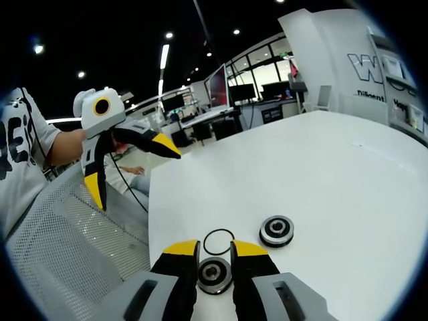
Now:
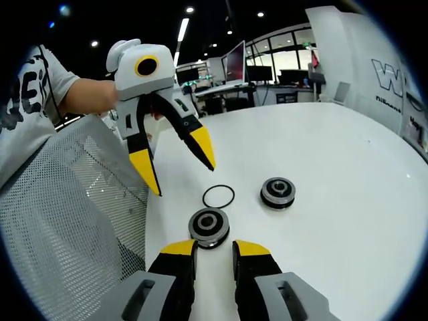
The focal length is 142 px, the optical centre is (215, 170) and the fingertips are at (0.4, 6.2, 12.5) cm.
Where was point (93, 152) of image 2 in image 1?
[90, 202]
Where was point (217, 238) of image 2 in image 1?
[222, 287]
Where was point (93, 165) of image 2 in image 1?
[92, 216]
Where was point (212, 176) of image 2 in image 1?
[209, 218]
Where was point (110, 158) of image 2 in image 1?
[109, 207]
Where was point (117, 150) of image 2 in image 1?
[115, 199]
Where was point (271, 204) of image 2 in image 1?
[271, 245]
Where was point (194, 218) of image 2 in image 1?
[198, 268]
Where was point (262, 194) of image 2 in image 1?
[261, 237]
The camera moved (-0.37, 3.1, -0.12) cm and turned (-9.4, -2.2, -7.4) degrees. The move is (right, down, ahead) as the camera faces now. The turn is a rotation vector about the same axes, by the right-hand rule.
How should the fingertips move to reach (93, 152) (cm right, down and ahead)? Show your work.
Same point in image 1: (90, 202)
Lens distortion: too large to triangulate
Depth by eye ≈ 16.9 cm
Right of the camera ≈ -20.0 cm
Down from the camera ≈ -3.1 cm
From the fingertips = (right, down, depth) − fingertips = (-20.0, -3.1, 16.9) − (0.4, 6.2, 12.5) = (-20.4, -9.3, 4.4) cm
If I closed now, would that point be between the fingertips? no
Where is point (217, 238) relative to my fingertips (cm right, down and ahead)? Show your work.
Same point in image 1: (222, 287)
Lens distortion: too large to triangulate
Depth by eye ≈ 12.1 cm
Right of the camera ≈ 0.2 cm
Down from the camera ≈ 6.3 cm
From the fingertips = (right, down, depth) − fingertips = (0.2, 6.3, 12.1) − (0.4, 6.2, 12.5) = (-0.2, 0.1, -0.4) cm
If I closed now, would that point be between the fingertips? yes
